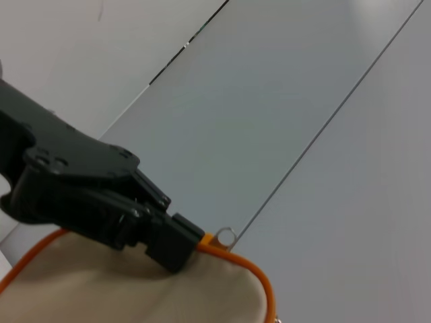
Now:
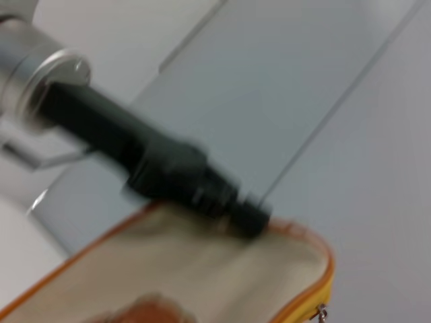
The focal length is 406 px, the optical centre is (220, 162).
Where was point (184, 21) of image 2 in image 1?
[169, 41]
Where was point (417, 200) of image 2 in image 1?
[408, 223]
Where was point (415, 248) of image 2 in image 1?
[407, 276]
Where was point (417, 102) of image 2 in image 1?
[406, 120]
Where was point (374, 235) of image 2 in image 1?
[362, 262]
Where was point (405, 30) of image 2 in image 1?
[393, 47]
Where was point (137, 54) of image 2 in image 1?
[119, 73]
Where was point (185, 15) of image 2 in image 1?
[169, 34]
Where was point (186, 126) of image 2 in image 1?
[168, 147]
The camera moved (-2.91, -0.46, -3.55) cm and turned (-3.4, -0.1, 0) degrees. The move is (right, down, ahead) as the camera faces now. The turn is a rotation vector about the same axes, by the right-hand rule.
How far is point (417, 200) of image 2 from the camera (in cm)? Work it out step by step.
Same point in image 1: (408, 223)
Lens distortion: small
Corrected for the turn = (408, 223) rotated by (3.4, 0.1, 0) degrees = (408, 199)
Disparity in x = 408 - 417 = -9 px, too small to triangulate
Depth by eye ≈ 55.6 cm
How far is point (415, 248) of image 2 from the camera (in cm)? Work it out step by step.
Same point in image 1: (407, 276)
Lens distortion: small
Corrected for the turn = (407, 276) rotated by (3.4, 0.1, 0) degrees = (405, 250)
Disparity in x = 405 - 415 = -10 px
Pixels from centre = 405 - 220 = 185 px
Depth = (focal length * move right - pixels from centre * move ahead) / disparity = (406 * (-2.91) - 185 * (-3.55)) / (-10) = (-1181.46 - (-656.75)) / (-10) = -524.71 / (-10) = 52.5 cm
